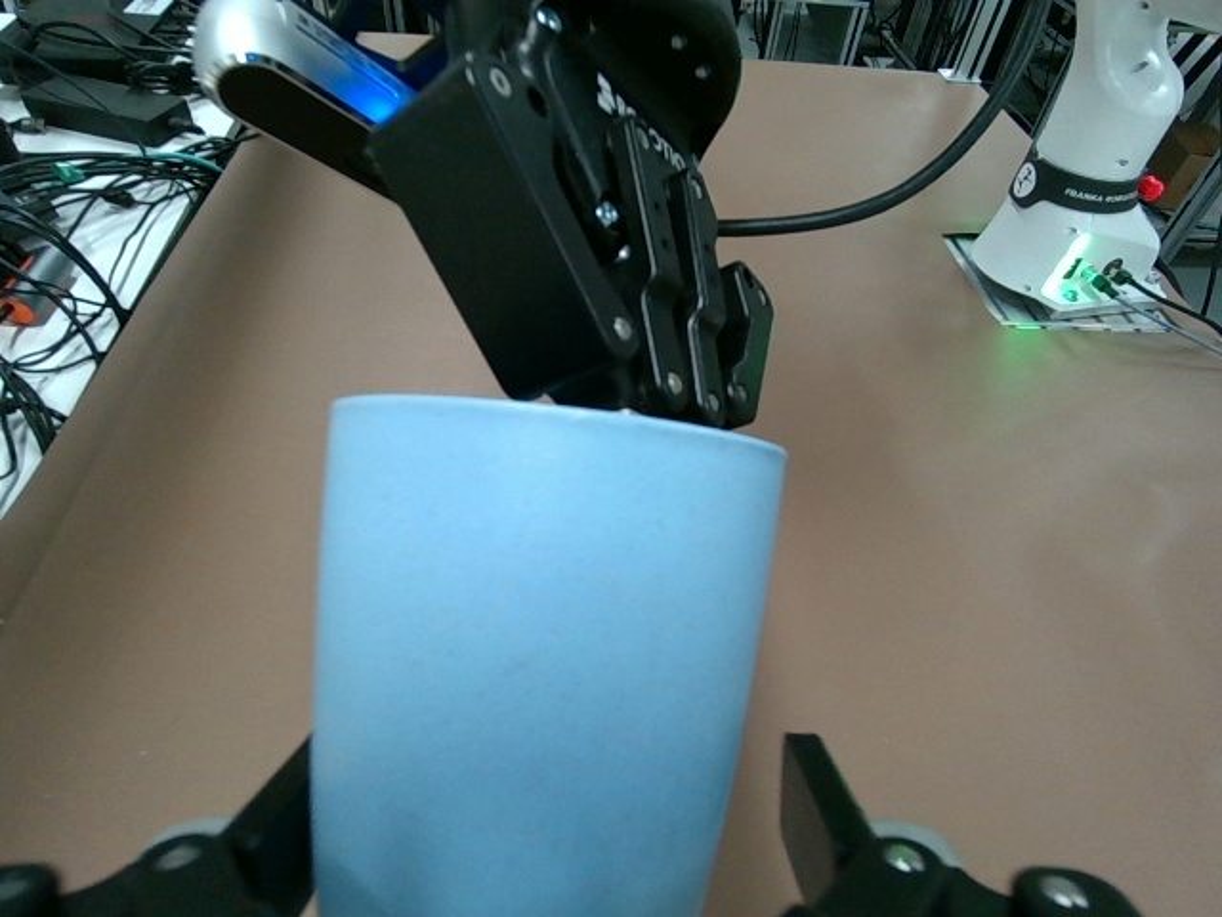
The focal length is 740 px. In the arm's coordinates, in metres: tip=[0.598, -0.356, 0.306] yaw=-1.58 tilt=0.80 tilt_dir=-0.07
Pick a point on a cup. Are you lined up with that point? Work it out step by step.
Cup: pixel (545, 650)
Going straight down, the gripper lands at: (570, 746)
Error right in the image ~ -0.004 m
Error up in the image ~ -0.009 m, after correcting for the viewing angle (in raw pixels, the point is above the landing spot)
Image right, in the arm's axes = (cos(yaw), sin(yaw)) = (cos(-1.58), sin(-1.58)) = (-0.009, -1.000)
Image up, in the arm's axes = (-sin(yaw), cos(yaw)) = (1.000, -0.009)
Move = error right * image right + error up * image up = -0.004 * (-0.009, -1.000) + (-0.009) * (1.000, -0.009) = (-0.009, 0.004) m
New position = tip + move = (0.598, -0.356) + (-0.009, 0.004) = (0.589, -0.352) m
Distance to move = sqrt((-0.009)**2 + 0.004**2) = 0.010 m
Lined up (within 0.02 m)? 0.010 < 0.02, so yes
